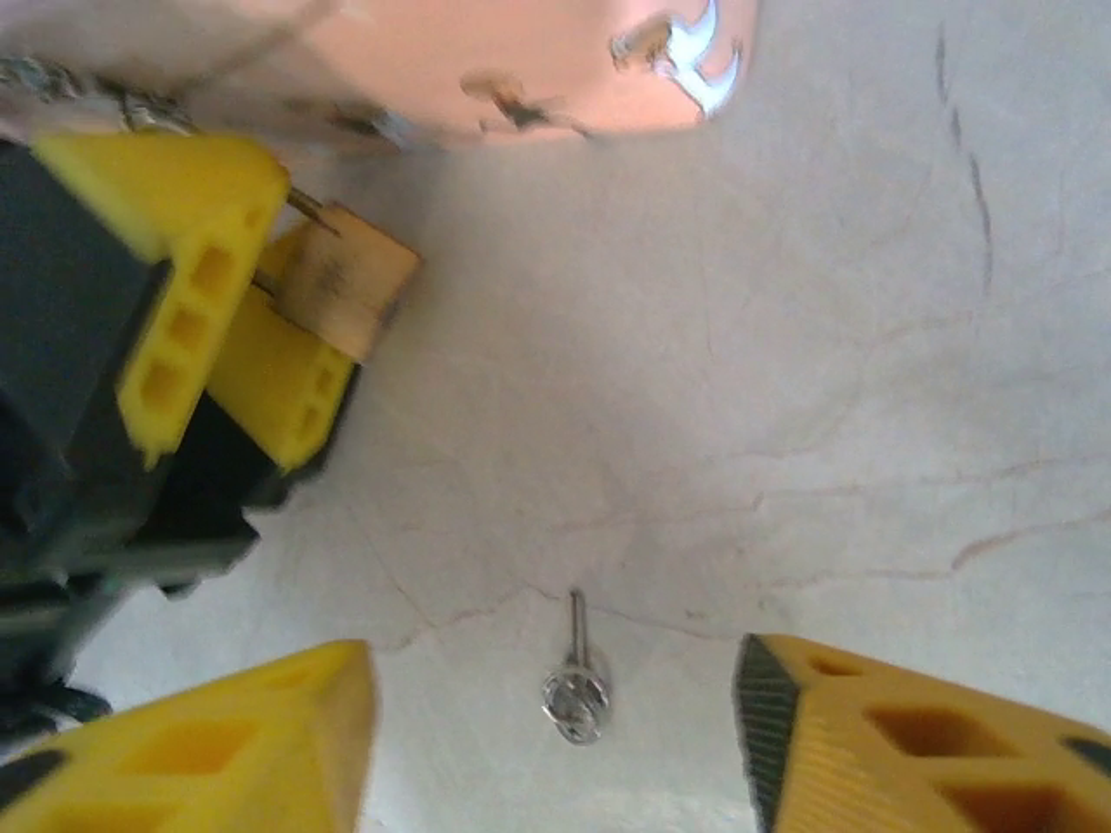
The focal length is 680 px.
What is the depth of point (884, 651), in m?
0.122
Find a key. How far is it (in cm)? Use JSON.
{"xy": [573, 693], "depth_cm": 15.8}
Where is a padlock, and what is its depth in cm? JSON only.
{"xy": [349, 283], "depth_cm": 17.2}
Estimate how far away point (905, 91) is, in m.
0.118
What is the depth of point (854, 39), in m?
0.123
